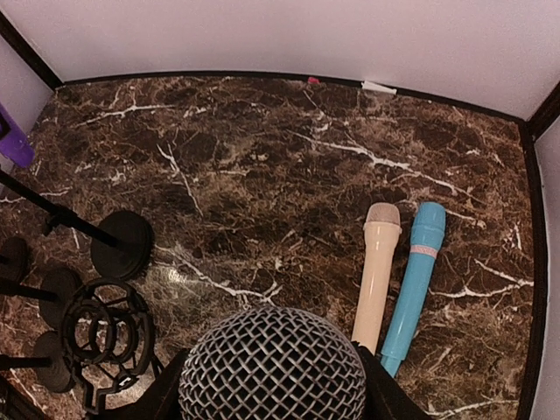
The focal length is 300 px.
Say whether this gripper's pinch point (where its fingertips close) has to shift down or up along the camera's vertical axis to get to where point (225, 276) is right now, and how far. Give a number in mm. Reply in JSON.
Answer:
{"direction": "down", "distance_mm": 36}

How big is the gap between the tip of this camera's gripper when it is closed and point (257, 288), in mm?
294

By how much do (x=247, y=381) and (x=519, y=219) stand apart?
49.1 cm

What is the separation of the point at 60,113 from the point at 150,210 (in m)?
0.43

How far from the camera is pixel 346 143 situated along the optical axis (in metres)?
0.44

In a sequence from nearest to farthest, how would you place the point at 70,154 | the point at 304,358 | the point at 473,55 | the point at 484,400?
the point at 304,358
the point at 484,400
the point at 473,55
the point at 70,154

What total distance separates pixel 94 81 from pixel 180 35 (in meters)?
0.30

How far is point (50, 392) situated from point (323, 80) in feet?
2.46

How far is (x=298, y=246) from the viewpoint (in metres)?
0.40

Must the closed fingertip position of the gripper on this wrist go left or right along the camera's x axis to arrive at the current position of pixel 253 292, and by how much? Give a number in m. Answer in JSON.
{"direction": "left", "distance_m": 0.025}

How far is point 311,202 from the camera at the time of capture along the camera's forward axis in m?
0.41

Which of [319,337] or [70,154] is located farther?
[70,154]

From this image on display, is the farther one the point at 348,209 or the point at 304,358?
the point at 348,209

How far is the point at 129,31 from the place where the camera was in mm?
487

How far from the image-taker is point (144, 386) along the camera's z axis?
34.8cm

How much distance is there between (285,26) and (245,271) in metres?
0.39

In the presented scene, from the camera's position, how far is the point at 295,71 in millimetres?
526

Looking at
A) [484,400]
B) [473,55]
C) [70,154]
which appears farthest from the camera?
[70,154]

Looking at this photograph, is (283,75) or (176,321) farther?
(283,75)

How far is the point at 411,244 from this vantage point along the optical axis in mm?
350

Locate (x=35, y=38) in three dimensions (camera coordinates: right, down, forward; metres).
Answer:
(-0.597, -0.436, 0.505)

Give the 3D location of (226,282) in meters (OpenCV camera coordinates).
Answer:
(-0.061, 0.096, 0.391)

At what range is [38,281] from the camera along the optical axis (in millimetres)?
432

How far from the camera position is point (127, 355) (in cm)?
19.5

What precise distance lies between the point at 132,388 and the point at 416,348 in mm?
393

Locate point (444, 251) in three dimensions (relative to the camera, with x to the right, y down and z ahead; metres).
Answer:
(0.236, 0.056, 0.363)

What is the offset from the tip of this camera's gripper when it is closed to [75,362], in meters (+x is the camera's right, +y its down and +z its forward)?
(-0.162, 0.074, 0.096)
